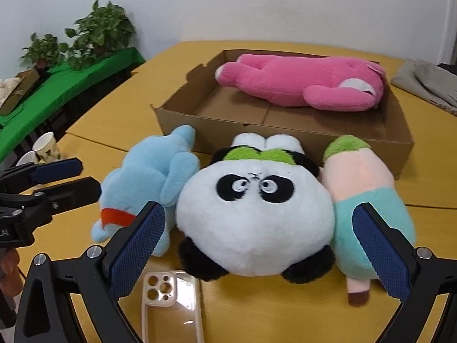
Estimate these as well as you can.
[request] The pink plush seen at <299, 84> less wide than 200 millimeters?
1) No
2) Yes
[reply] 2) Yes
[request] So how far away from us is the grey cloth bag in this picture?
1) 330 millimeters
2) 203 millimeters
3) 537 millimeters
[reply] 3) 537 millimeters
[request] Range to the pink-and-teal plush seen at <365, 189>?
1) 136 millimeters
2) 218 millimeters
3) 85 millimeters
4) 347 millimeters
[reply] 2) 218 millimeters
[request] What is the distance between the camera and the blue plush seen at <155, 175>?
1) 158 millimeters
2) 245 millimeters
[reply] 2) 245 millimeters
